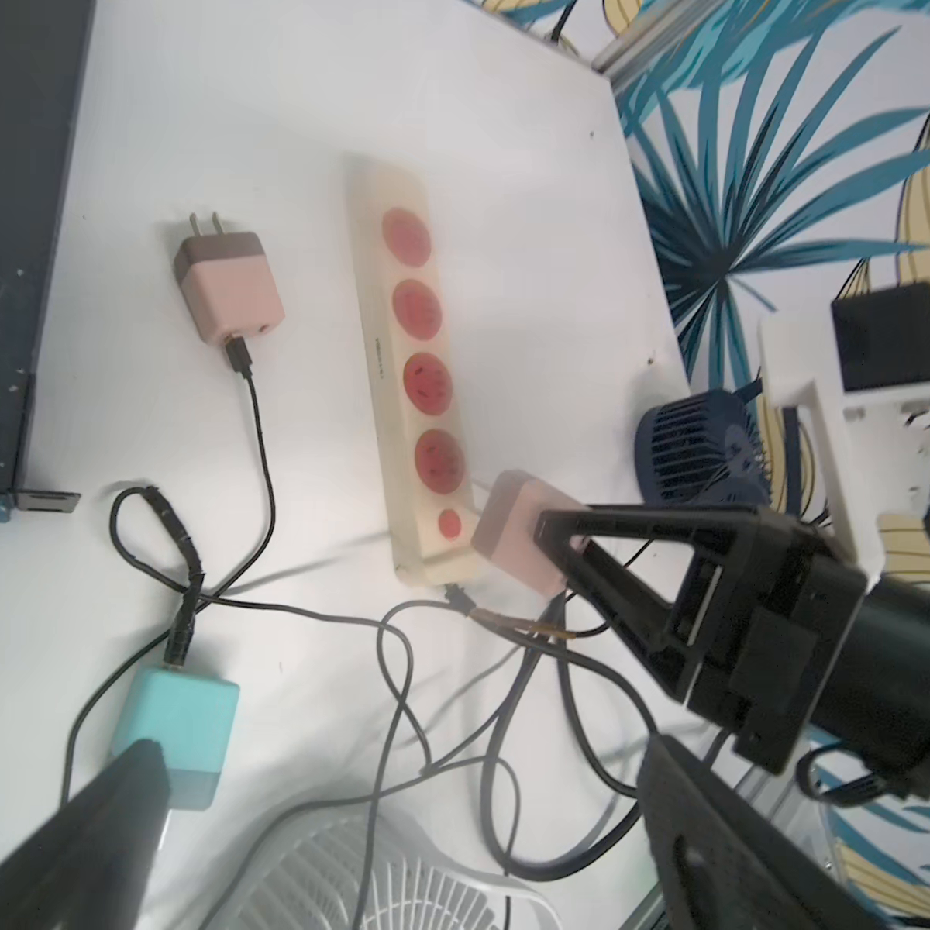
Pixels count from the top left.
<question>Along the horizontal axis of the image, is the power strip near [420, 431] left or right of the plug near [224, 276]? Format: JSON</question>
<answer>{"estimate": "right"}</answer>
<question>The plug near [224, 276] won't move. To reach it, does the power strip near [420, 431] go up or down in the image? Format: JSON</question>
<answer>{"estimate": "up"}</answer>
<question>Would advancing the gripper 32 cm along its pointing direction carry the fingertips beyond the point level with the power strip near [420, 431]? Format: JSON</question>
<answer>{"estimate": true}</answer>
